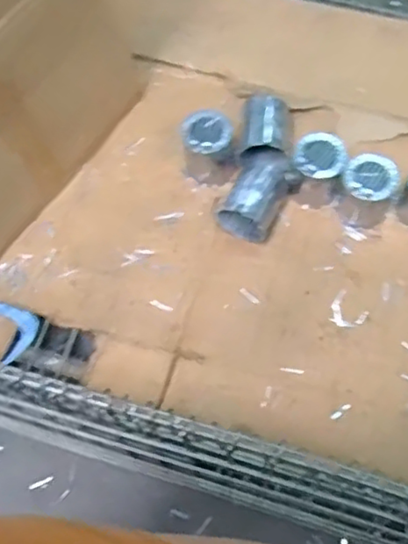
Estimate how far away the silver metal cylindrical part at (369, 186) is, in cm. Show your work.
Opposite edges: (368, 153), (368, 228)
Physical size ≈ 13.0 cm
Size in pixels = 228 - 153 = 75 px
Focal length ≈ 630 px
Depth = focal length * physical size / size in pixels = 630 * 13.0 / 75 = 109.2 cm
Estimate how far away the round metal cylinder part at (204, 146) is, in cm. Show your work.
Opposite edges: (207, 109), (207, 184)
Physical size ≈ 13.2 cm
Size in pixels = 184 - 109 = 75 px
Depth = focal length * physical size / size in pixels = 630 * 13.2 / 75 = 110.9 cm
